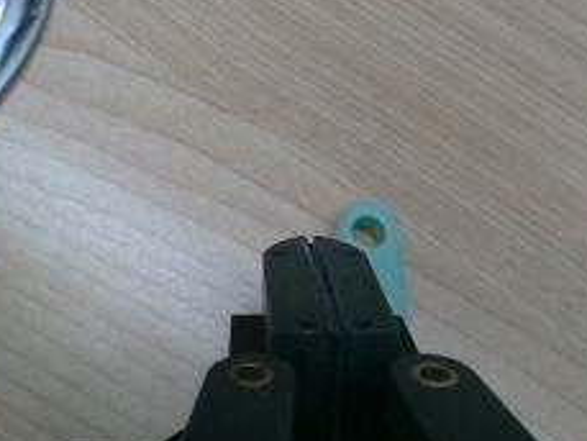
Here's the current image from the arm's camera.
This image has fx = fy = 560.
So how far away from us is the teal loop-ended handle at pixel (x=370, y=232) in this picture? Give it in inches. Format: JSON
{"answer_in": 5.3}
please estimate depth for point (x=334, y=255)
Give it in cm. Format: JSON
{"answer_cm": 9.7}
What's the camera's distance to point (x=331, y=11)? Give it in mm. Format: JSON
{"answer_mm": 158}
